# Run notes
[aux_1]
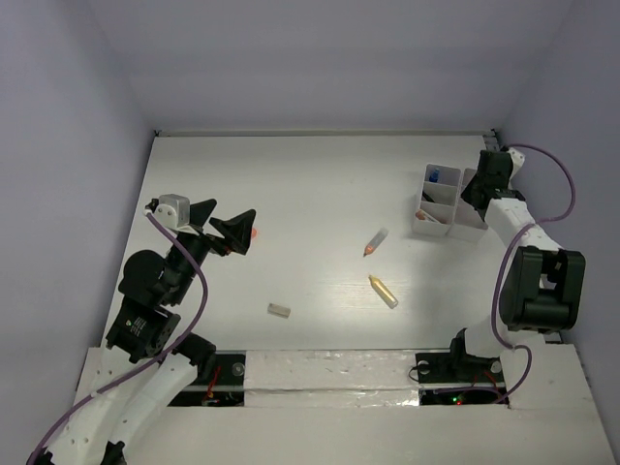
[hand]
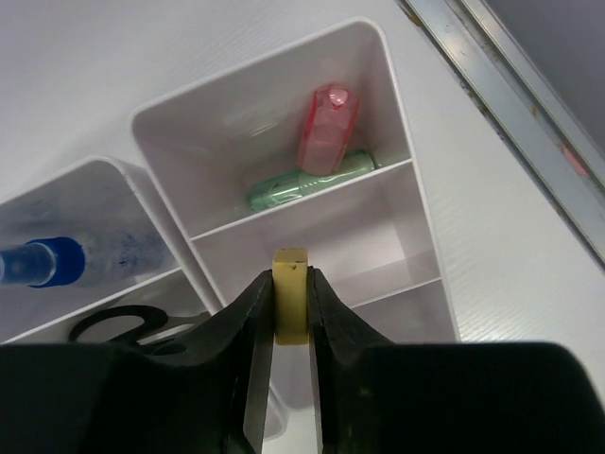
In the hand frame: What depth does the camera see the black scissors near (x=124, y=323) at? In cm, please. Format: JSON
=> {"estimate_cm": 21.2}
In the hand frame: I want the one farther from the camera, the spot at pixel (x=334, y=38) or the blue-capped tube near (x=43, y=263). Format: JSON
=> {"estimate": "blue-capped tube near (x=43, y=263)"}
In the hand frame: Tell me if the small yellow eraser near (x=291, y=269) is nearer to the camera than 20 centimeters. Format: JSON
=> {"estimate": true}
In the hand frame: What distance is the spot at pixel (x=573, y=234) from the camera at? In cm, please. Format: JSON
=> {"estimate_cm": 24.2}
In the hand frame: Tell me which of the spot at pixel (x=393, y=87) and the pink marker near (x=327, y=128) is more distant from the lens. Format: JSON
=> {"estimate": "pink marker near (x=327, y=128)"}
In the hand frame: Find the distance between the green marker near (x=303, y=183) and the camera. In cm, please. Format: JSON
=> {"estimate_cm": 24.4}
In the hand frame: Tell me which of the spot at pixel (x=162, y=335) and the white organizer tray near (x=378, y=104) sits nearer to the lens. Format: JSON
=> {"estimate": "white organizer tray near (x=378, y=104)"}
